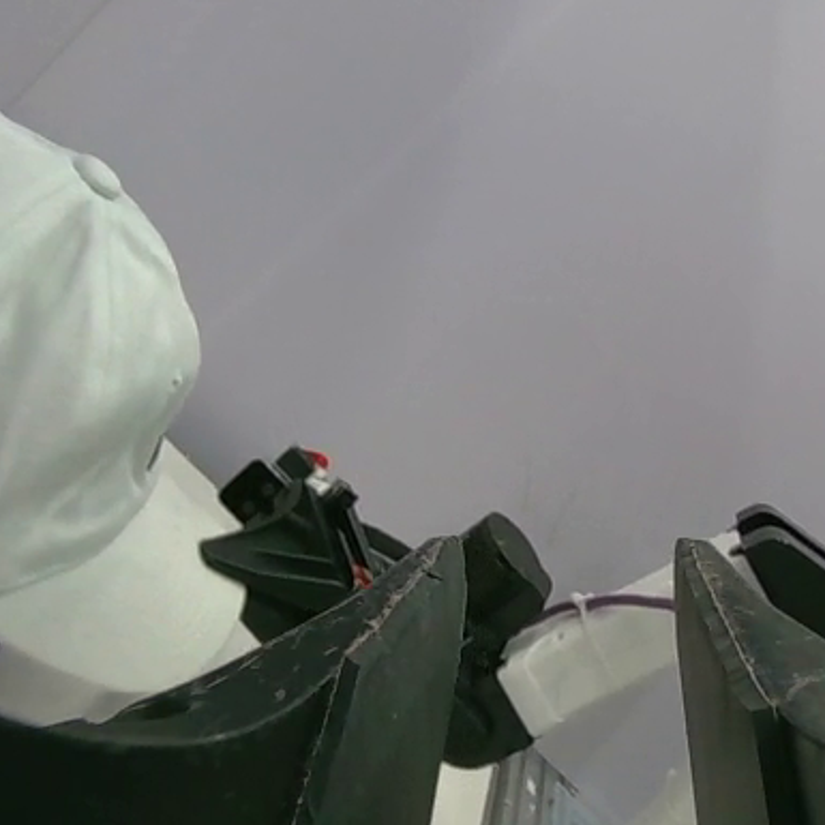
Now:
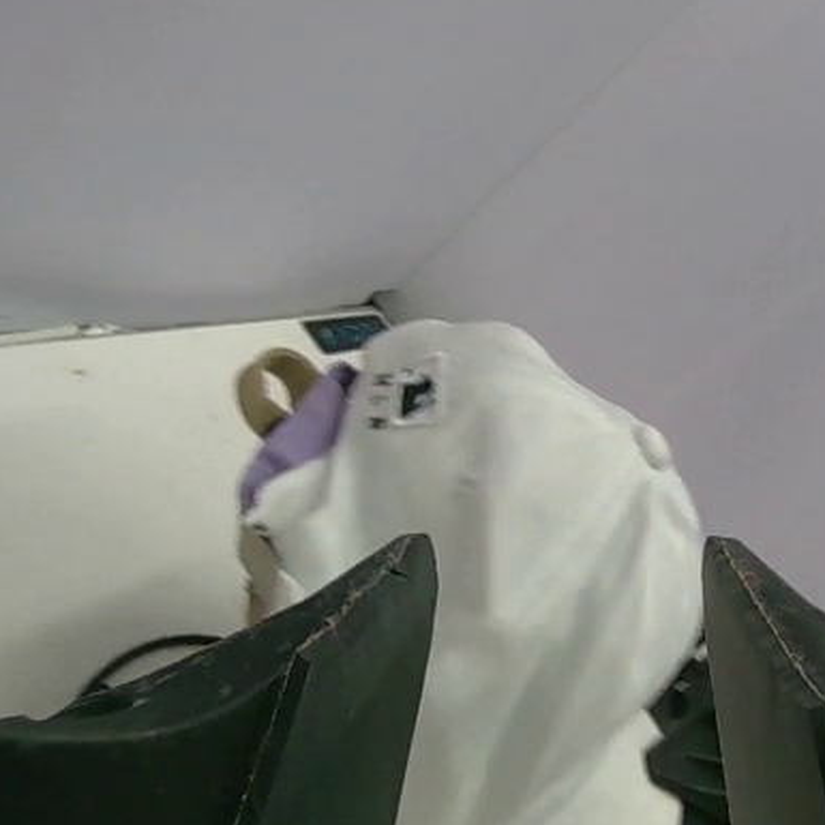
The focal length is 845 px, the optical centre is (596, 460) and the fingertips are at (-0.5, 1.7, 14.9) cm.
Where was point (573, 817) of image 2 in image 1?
[89, 575]
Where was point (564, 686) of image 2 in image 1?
[10, 389]
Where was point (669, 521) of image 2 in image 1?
[129, 249]
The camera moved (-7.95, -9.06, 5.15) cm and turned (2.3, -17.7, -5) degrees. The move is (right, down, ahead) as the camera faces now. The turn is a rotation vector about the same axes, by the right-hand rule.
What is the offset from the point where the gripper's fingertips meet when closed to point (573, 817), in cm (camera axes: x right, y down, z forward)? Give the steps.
In image 1: (89, 575)
Lens distortion: small
Without the rotation = (89, 575) rotated by (-2.3, 17.7, 5) degrees = (387, 565)
Parallax in y = 565 - 817 = -252 px
Pixels from centre = 565 - 460 = 105 px
Depth = (focal length · move down - pixels from centre · move ahead) / parallax = (845 · (-9.06) - 105 · 5.15) / (-252) = (-7655.7 - 540.75) / (-252) = -8196.45 / (-252) = 32.5 cm
Right of the camera = (x - centre x) · depth / focal length = (573 - 596) · 32.5 / 845 = -0.9 cm
Down from the camera = (y - centre y) · depth / focal length = (817 - 460) · 32.5 / 845 = 13.7 cm
Offset = (right, down, depth) - fingertips = (-0.9, 13.7, 32.5) - (-0.5, 1.7, 14.9) = (-0.4, 12.0, 17.6) cm
Between the fingers? no
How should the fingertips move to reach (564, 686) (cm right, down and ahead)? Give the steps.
In image 1: (10, 389)
Lens distortion: small
Without the rotation = (10, 389) rotated by (-2.3, 17.7, 5) degrees = (343, 398)
Parallax in y = 398 - 686 = -288 px
Pixels from centre = 398 - 460 = -62 px
Depth = (focal length · move down - pixels from centre · move ahead) / parallax = (845 · (-9.06) - (-62) · 5.15) / (-288) = (-7655.7 - (-319.3)) / (-288) = -7336.4 / (-288) = 25.5 cm
Right of the camera = (x - centre x) · depth / focal length = (564 - 596) · 25.5 / 845 = -1.0 cm
Down from the camera = (y - centre y) · depth / focal length = (686 - 460) · 25.5 / 845 = 6.8 cm
Offset = (right, down, depth) - fingertips = (-1.0, 6.8, 25.5) - (-0.5, 1.7, 14.9) = (-0.5, 5.1, 10.6) cm
Between the fingers? no
